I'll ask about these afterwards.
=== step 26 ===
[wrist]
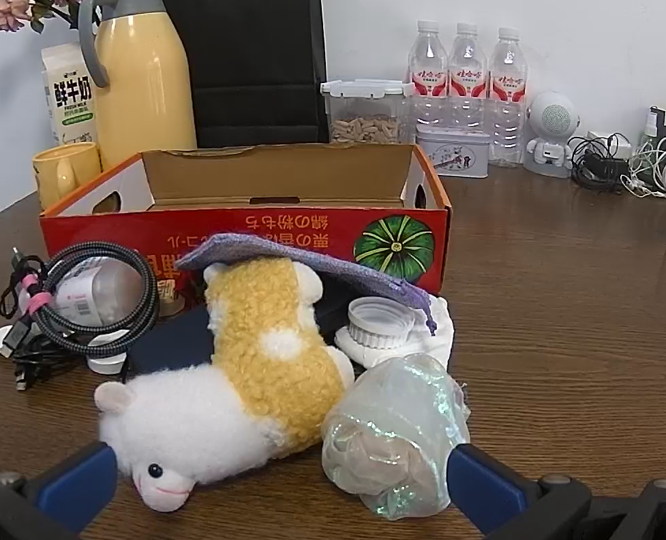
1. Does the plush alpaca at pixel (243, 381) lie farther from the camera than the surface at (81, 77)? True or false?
False
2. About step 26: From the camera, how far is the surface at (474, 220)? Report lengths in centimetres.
54.4 centimetres
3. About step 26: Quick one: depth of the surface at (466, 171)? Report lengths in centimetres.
70.5 centimetres
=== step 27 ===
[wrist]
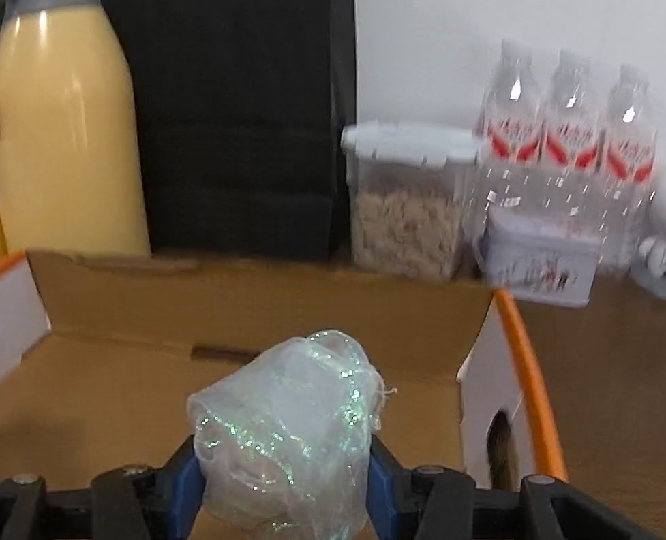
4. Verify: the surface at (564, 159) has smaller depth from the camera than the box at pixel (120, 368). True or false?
False
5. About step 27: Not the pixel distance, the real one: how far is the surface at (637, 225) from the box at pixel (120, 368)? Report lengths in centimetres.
50.4 centimetres
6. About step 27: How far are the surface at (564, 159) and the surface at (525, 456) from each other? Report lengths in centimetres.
36.5 centimetres
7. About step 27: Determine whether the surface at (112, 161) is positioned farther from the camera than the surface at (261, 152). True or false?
False
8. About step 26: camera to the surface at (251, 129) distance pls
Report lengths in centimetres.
74.2 centimetres
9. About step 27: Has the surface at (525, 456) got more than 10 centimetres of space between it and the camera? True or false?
True
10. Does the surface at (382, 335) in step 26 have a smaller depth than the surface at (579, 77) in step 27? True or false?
True
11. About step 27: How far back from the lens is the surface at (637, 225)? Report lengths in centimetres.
46.8 centimetres
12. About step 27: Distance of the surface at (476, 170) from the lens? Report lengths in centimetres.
41.0 centimetres
